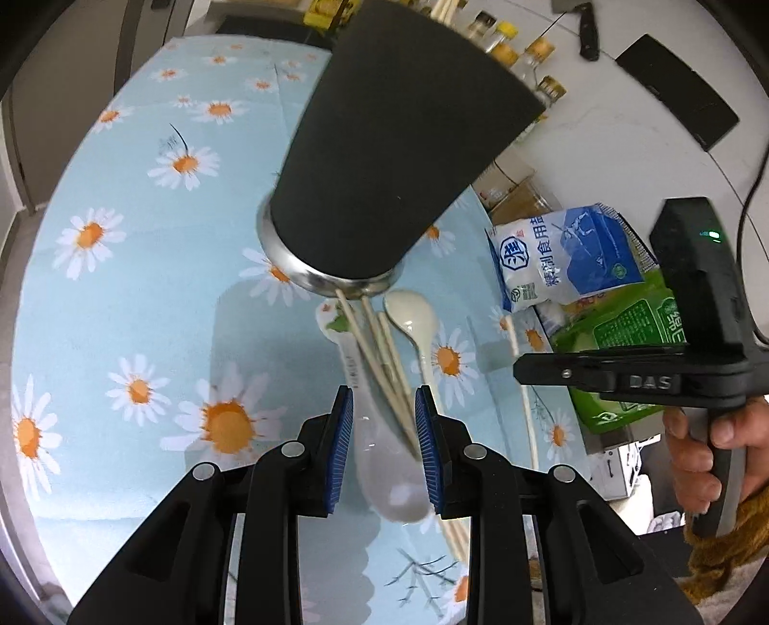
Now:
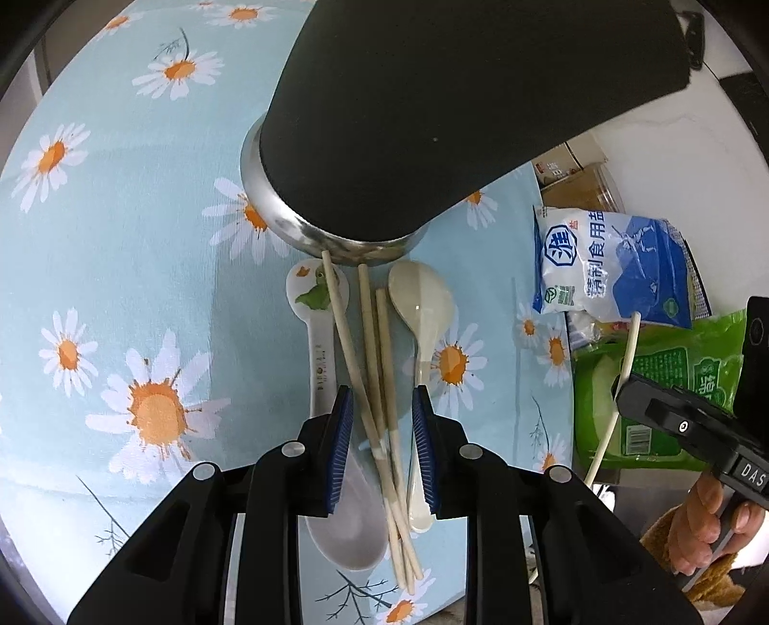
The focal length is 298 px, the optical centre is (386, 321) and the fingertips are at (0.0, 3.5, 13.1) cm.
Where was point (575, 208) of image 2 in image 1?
[518, 220]
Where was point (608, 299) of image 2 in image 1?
[565, 283]
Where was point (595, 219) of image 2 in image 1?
[536, 223]
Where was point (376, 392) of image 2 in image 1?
[397, 386]
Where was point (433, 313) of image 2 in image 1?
[423, 324]
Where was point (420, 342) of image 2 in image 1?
[419, 346]
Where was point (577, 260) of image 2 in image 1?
[530, 260]
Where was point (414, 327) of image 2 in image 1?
[413, 336]
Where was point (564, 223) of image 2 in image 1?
[511, 234]
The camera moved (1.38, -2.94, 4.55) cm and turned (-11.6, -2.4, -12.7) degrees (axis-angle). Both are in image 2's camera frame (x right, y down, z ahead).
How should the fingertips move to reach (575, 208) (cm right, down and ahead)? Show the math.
In image 1: (518, 220)
Lens distortion: too large to triangulate
Depth by eye ≈ 23.5 cm
Right of the camera ≈ 18.7 cm
Down from the camera ≈ -11.2 cm
Offset = (right, down, depth) − fingertips = (18.7, -11.2, 23.5) − (0.0, 3.5, 13.1) = (18.7, -14.7, 10.4) cm
If I closed now, would that point be between the fingertips? no
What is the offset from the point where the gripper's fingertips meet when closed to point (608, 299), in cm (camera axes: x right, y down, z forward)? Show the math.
In image 1: (565, 283)
Lens distortion: too large to triangulate
Depth by eye ≈ 21.9 cm
Right of the camera ≈ 20.7 cm
Down from the camera ≈ -2.0 cm
Offset = (right, down, depth) − fingertips = (20.7, -2.0, 21.9) − (0.0, 3.5, 13.1) = (20.7, -5.5, 8.8) cm
If I closed now, would that point be between the fingertips? no
